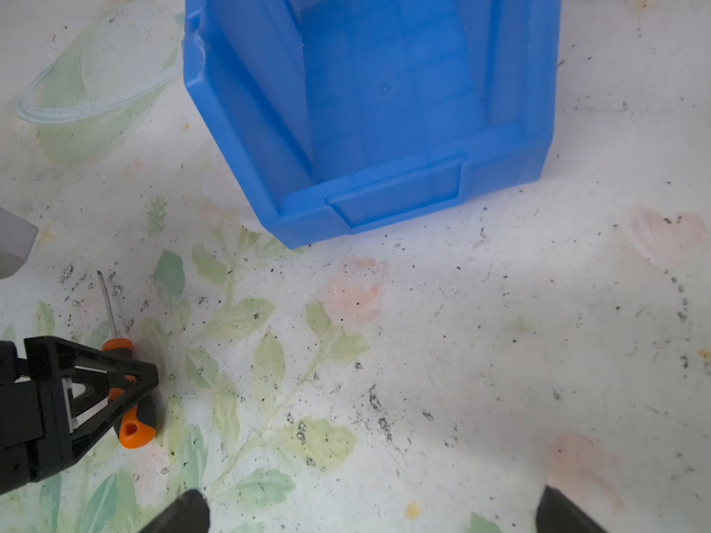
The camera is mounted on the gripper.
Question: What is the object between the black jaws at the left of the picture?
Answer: It is a small screwdriver with an orange and black handle.

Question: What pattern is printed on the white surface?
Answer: It has a faded pattern of green leaves and pale pink flowers.

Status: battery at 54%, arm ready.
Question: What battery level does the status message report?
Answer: The battery level is 54%.

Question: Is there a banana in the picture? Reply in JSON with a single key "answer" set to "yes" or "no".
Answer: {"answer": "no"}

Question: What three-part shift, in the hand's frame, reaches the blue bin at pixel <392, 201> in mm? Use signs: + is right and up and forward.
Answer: [+15, +56, +133]

